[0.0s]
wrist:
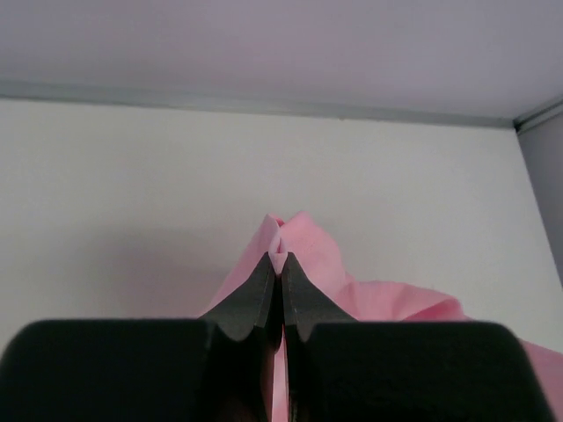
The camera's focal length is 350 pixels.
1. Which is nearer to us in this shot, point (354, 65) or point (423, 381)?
point (423, 381)
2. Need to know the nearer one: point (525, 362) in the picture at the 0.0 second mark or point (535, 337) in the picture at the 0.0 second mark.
point (525, 362) in the picture at the 0.0 second mark
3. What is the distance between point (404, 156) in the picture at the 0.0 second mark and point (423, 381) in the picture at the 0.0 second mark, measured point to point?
0.599 m
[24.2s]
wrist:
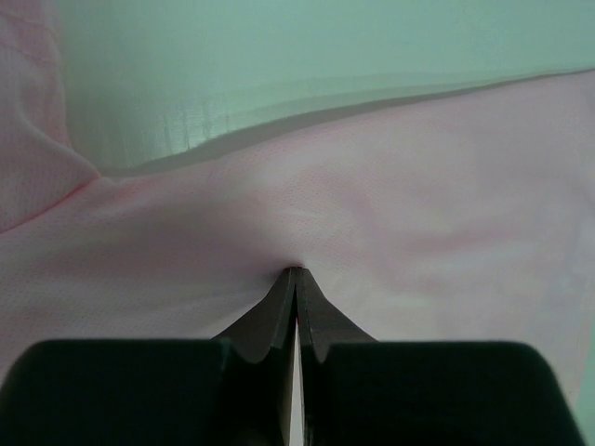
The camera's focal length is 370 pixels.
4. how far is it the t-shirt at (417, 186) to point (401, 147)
0.021 m
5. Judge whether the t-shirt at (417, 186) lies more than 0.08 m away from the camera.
yes
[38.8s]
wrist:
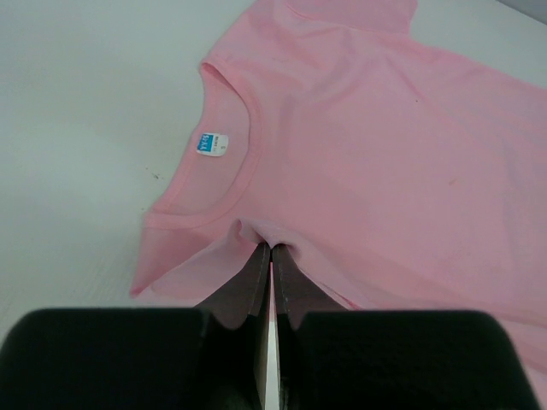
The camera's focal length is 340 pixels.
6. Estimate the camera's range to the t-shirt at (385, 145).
0.367 m
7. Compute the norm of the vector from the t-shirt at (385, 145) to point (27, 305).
0.365 m
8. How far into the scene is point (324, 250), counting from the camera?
0.323 m
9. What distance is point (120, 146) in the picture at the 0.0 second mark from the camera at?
0.450 m
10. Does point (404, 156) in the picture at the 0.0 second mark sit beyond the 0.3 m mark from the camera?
yes
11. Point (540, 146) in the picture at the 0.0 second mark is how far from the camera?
0.726 m
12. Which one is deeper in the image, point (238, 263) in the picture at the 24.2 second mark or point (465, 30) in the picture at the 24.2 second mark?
point (465, 30) in the picture at the 24.2 second mark
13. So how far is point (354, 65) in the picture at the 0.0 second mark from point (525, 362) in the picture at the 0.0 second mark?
0.502 m
